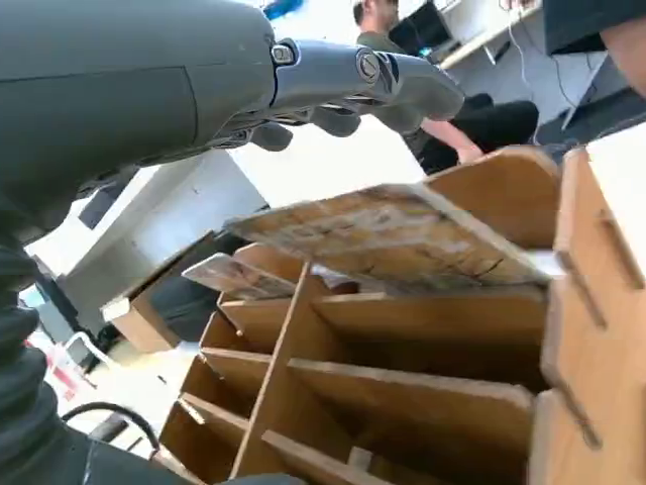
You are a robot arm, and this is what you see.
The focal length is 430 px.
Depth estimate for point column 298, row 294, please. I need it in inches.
Approximately 6.1in
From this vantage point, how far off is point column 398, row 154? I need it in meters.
Approximately 0.468m
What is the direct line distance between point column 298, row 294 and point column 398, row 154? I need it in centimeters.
Approximately 34.7cm
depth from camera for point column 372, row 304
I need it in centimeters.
Approximately 13.0cm
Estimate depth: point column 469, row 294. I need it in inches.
Approximately 4.0in
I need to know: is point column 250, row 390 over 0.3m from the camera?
Nope
